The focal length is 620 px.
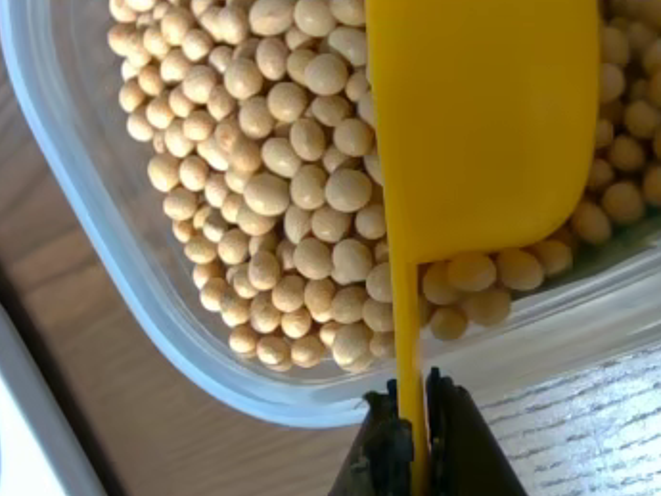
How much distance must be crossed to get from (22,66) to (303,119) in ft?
0.179

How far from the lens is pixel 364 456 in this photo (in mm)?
73

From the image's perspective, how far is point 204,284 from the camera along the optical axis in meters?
0.128

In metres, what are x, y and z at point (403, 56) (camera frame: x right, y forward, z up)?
(0.010, 0.085, 0.027)

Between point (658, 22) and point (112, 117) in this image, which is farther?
point (112, 117)

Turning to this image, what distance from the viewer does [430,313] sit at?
9.6 cm

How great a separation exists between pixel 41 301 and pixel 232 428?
9.9 cm

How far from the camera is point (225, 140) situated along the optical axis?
0.408ft

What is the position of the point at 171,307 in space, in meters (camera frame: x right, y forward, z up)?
(-0.030, 0.126, -0.011)

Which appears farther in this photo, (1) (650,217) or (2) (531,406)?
(2) (531,406)

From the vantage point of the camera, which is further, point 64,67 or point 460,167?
point 64,67

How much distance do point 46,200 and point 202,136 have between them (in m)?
0.146

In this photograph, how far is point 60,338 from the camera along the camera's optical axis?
10.55 inches

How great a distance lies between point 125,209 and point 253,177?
27 mm

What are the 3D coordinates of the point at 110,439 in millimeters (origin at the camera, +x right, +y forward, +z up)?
(-88, 268, -78)

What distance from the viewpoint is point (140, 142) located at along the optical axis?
13.3cm

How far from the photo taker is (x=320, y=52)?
0.378 feet

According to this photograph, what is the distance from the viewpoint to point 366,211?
11.5 cm

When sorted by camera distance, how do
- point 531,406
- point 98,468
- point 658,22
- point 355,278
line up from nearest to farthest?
1. point 658,22
2. point 355,278
3. point 531,406
4. point 98,468

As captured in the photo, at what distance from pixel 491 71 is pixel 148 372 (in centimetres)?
19.8

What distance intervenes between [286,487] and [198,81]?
0.154 metres

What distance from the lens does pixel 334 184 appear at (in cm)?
11.5

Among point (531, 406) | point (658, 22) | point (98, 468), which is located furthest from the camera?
point (98, 468)
